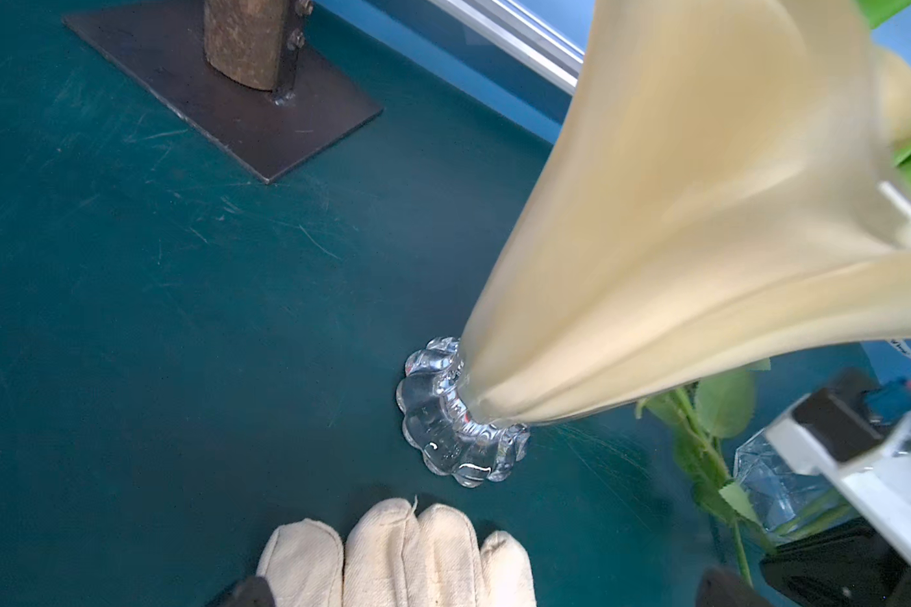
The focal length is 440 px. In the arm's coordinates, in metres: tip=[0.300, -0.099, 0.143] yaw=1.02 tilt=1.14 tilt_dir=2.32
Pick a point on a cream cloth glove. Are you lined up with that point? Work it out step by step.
Cream cloth glove: at (411, 597)
Going straight down, the gripper lands at: (345, 606)
Gap right in the image ~ 0.028 m
Gap up in the image ~ 0.003 m
Image right, in the arm's axes = (cos(yaw), sin(yaw)) = (cos(1.02), sin(1.02)) = (0.523, 0.852)
Image up, in the arm's axes = (-sin(yaw), cos(yaw)) = (-0.852, 0.523)
Move = gap right * image right + gap up * image up = 0.028 * (0.523, 0.852) + 0.003 * (-0.852, 0.523) = (0.012, 0.025) m
Target = tip + move = (0.300, -0.099) + (0.012, 0.025) = (0.312, -0.074) m
Distance to move = sqrt(0.012**2 + 0.025**2) = 0.028 m
Lined up (within 0.02 m)? 0.028 >= 0.02, so no
